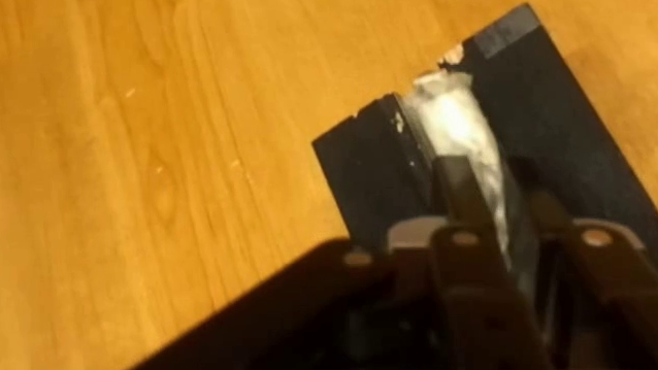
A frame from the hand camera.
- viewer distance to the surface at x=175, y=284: 29 centimetres.
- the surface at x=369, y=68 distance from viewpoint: 27 centimetres.
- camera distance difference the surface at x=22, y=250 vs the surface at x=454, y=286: 23 centimetres.
